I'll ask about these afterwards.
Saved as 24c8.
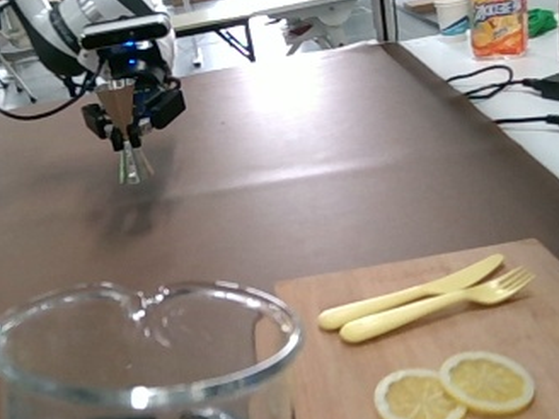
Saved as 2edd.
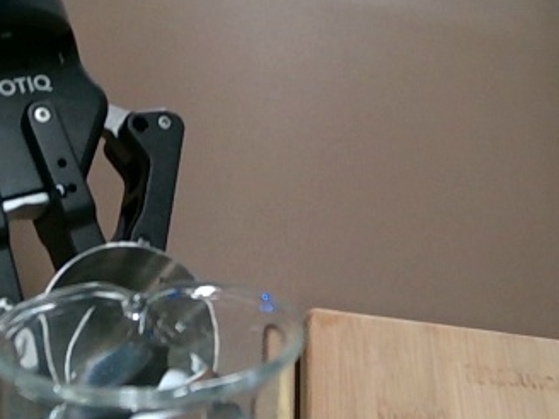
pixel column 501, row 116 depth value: 0.498 metres
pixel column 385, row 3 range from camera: 0.542 metres
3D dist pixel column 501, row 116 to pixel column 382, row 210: 0.140 metres
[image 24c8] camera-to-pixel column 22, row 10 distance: 0.916 metres
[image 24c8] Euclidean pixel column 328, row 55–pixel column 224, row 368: 1.444 metres
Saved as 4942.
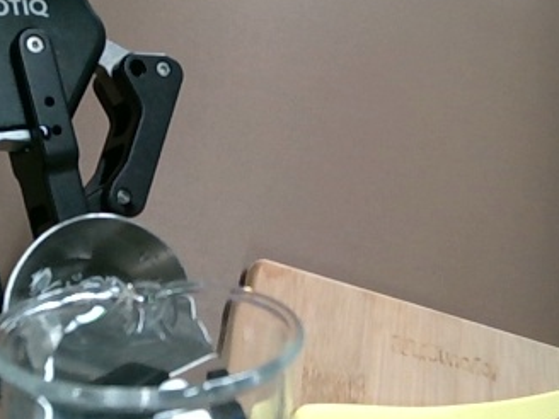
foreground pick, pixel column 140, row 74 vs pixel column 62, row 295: pixel column 62, row 295
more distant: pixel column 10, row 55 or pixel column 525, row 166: pixel column 525, row 166
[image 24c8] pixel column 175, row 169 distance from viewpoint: 0.979 metres
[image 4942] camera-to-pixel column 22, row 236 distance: 0.331 metres
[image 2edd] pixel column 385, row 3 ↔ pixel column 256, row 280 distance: 0.284 metres
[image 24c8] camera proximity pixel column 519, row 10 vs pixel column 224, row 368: pixel column 224, row 368
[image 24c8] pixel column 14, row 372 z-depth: 0.108 metres
